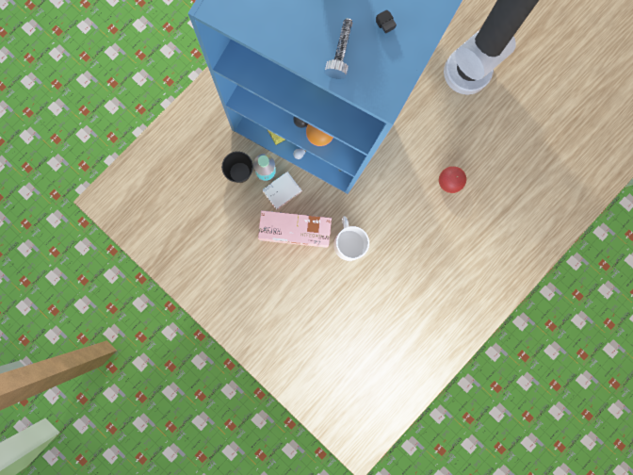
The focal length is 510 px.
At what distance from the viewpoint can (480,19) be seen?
1601mm

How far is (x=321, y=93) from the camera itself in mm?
1089

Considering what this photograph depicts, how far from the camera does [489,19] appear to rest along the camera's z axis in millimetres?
1278

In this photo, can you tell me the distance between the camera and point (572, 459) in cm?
243.8

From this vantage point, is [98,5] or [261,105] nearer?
[261,105]

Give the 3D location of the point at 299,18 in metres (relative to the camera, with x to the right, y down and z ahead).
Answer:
(-0.031, -0.377, 0.872)

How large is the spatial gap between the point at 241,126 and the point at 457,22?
2.434 feet

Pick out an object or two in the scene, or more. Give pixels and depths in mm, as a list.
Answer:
- bolt [337,64]: 830 mm
- cup [237,167]: 1514 mm
- bottle [265,167]: 1403 mm
- plug [385,21]: 862 mm

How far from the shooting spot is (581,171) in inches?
61.96

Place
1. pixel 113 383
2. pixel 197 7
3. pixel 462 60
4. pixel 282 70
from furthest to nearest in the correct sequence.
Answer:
pixel 113 383 → pixel 462 60 → pixel 282 70 → pixel 197 7

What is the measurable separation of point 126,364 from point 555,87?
2089 millimetres

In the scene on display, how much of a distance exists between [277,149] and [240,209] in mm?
212

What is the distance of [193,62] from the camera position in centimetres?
251.3

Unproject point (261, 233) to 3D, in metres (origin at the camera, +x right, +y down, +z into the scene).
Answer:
(-0.158, -0.013, 1.432)

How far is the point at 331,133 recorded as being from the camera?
3.551ft

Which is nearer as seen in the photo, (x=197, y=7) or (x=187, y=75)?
(x=197, y=7)

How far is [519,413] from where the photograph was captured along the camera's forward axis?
244.4cm

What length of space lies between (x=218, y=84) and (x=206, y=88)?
0.40 meters
